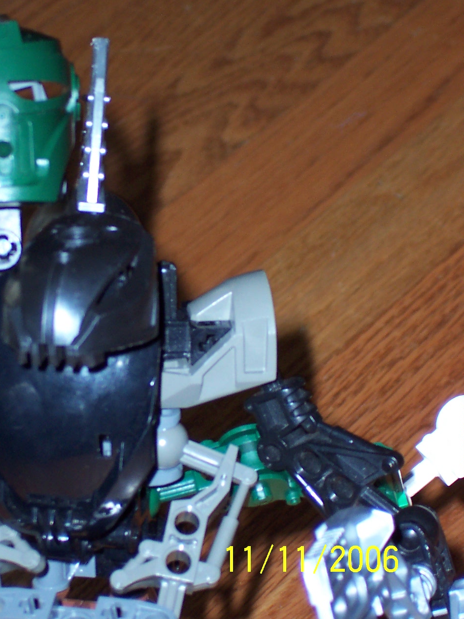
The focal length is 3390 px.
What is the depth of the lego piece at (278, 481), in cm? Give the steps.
Endpoints: (148, 491), (402, 483)
Physical size ≈ 5.5 cm
Size in the image = √((402 − 148)² + (491 − 483)²) = 254 px
Distance from the camera = focal length × physical size ÷ size in the image = 3390 × 5.5 ÷ 254 = 73.4 cm
